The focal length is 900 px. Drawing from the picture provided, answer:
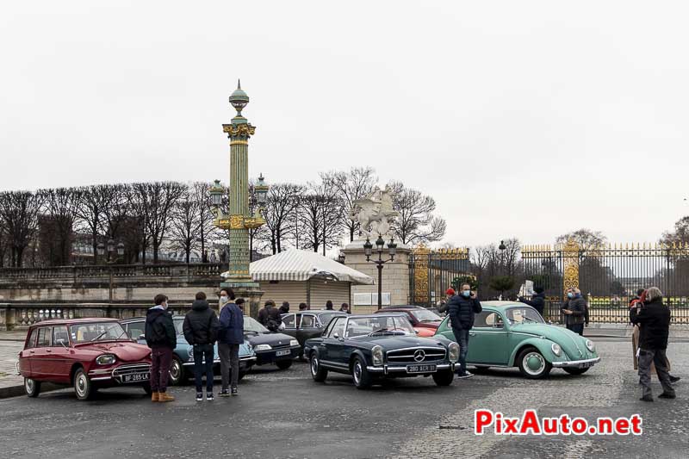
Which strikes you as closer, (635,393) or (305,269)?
(635,393)

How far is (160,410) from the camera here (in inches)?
525

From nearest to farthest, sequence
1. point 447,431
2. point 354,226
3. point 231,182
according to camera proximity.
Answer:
point 447,431, point 231,182, point 354,226

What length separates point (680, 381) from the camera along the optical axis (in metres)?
16.0

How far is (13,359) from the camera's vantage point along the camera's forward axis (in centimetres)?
2302

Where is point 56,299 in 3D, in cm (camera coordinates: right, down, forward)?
(-1913, 463, 5944)

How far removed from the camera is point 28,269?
6200 cm

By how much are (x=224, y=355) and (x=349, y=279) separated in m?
20.8

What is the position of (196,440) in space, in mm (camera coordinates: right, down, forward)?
(-1717, 2453, 10406)

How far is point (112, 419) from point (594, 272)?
1248 inches

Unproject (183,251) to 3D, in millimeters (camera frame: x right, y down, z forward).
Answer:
(-13953, 1870, 77750)

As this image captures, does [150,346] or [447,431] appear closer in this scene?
[447,431]

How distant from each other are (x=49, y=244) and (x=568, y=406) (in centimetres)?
7202

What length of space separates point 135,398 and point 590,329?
26.4 m

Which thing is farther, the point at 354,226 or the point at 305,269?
the point at 354,226

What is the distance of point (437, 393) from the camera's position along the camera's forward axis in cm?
1448

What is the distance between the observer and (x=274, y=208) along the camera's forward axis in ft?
249

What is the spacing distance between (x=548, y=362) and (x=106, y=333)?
8.09 m

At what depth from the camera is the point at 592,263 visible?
40375 millimetres

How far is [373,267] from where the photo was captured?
42.9 metres

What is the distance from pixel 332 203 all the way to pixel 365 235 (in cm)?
2994

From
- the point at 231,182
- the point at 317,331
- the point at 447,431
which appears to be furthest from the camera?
the point at 231,182

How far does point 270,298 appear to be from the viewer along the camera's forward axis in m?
38.2
